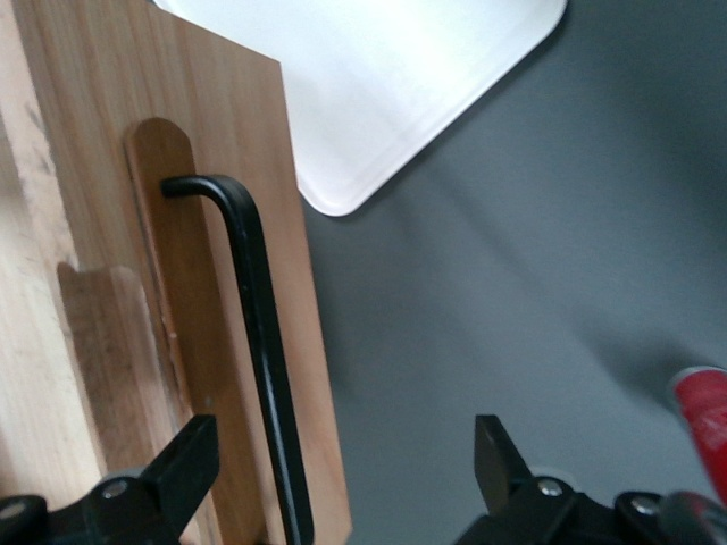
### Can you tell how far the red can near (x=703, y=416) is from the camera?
Approximately 304 mm.

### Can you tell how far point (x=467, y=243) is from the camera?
Approximately 384 mm.

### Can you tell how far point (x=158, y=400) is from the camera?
Approximately 152 mm.

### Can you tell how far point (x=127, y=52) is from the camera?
Approximately 143 mm.

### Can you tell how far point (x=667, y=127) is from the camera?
Approximately 313 mm.

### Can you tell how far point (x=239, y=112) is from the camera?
Approximately 200 mm.

